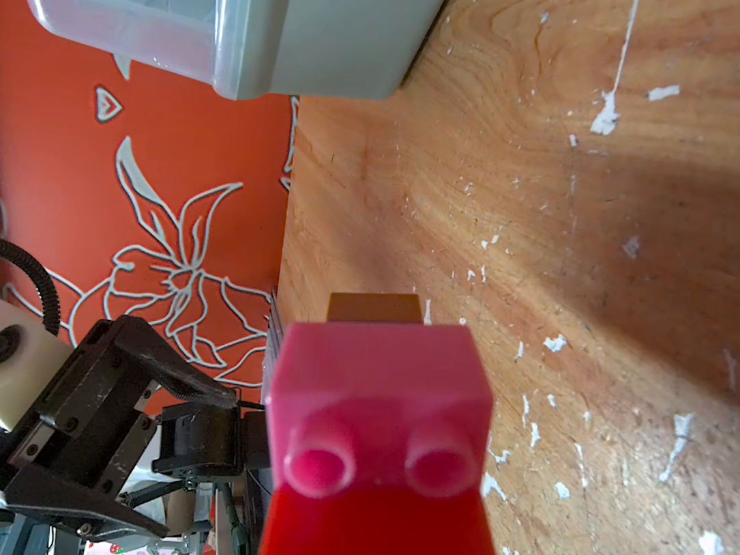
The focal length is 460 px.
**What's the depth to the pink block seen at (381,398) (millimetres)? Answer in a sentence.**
Relative to the camera, the pink block seen at (381,398) sits at a depth of 68 mm.

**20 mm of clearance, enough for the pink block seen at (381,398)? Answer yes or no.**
no

